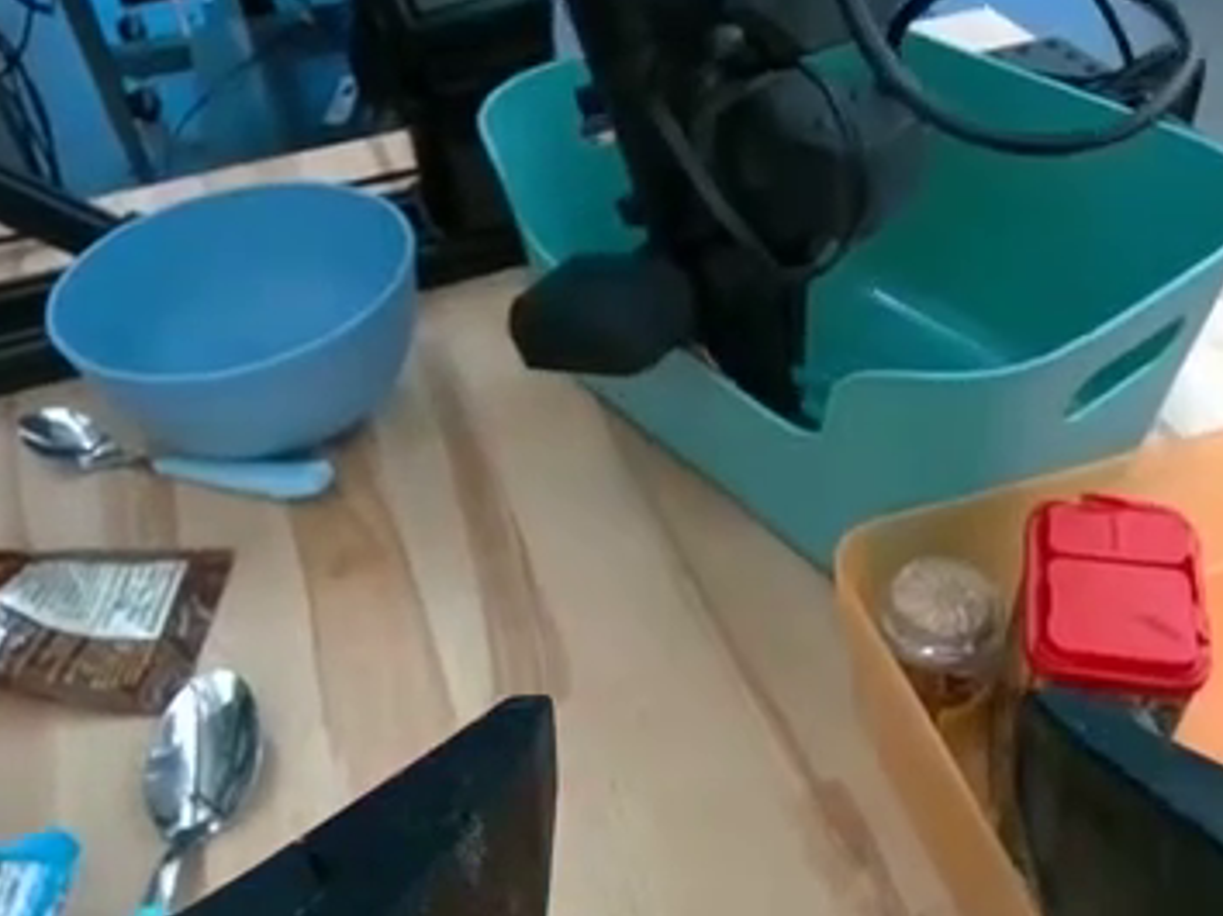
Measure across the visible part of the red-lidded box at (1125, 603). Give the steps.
Physical span ≈ 4.7 cm
Edge pixels: (1024, 603), (1203, 603)
Span in the image = 1203 - 1024 = 179 px
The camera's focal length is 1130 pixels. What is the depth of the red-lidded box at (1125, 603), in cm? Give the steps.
Distance = focal length · physical span / span in the image = 1130 · 4.7 / 179 = 29.7 cm
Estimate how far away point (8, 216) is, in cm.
48.8
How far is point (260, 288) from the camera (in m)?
0.522
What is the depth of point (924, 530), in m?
0.352
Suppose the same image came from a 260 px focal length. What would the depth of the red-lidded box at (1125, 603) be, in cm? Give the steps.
Distance = focal length · physical span / span in the image = 260 · 4.7 / 179 = 6.8 cm
